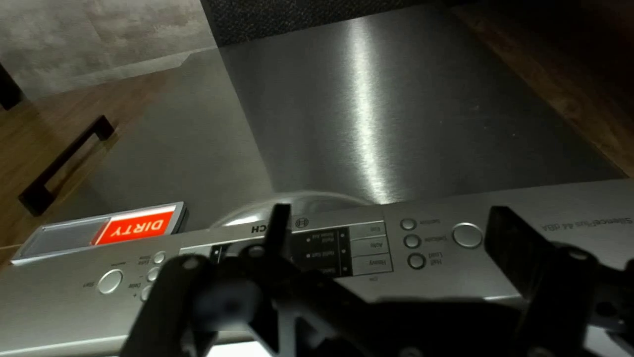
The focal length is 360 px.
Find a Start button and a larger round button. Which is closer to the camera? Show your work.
Start button: at (110, 281), depth ≈ 31.3 cm
Larger round button: at (467, 235), depth ≈ 27.5 cm
Compare the depths: 27.5 < 31.3
Closer: larger round button
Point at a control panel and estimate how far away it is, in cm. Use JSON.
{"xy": [431, 281], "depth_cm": 25.4}
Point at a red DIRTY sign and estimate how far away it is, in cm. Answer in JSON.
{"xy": [133, 227], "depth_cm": 37.4}
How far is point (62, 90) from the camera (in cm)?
103.8
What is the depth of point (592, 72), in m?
0.468
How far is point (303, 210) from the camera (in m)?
0.348
